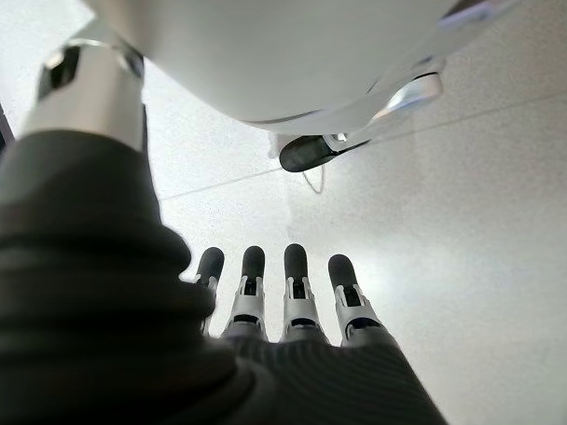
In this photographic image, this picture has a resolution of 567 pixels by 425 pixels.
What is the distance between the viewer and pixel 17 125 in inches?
21.59

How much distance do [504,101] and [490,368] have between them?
563mm

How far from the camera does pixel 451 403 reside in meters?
0.669

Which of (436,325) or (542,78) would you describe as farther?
(436,325)

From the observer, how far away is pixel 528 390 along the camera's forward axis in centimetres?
64.6

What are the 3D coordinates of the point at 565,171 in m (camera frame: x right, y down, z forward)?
(0.522, -0.077, 0.550)

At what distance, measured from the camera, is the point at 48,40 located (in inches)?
21.04

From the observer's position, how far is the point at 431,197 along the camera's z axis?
1.906 ft

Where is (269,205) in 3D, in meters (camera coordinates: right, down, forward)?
(-0.030, -0.015, 0.612)

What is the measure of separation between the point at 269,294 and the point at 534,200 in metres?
0.562

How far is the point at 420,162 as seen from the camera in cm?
57.0

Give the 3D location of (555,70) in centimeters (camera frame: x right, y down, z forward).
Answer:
(47.4, -24.9, 51.4)

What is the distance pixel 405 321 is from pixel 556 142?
44.6 cm

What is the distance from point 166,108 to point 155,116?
0.101ft

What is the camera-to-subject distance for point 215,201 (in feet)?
2.028

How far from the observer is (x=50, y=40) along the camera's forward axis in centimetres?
53.4

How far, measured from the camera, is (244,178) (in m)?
0.604

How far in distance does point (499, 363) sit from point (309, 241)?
49.6 centimetres

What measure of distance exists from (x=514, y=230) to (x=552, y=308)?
19.4 centimetres
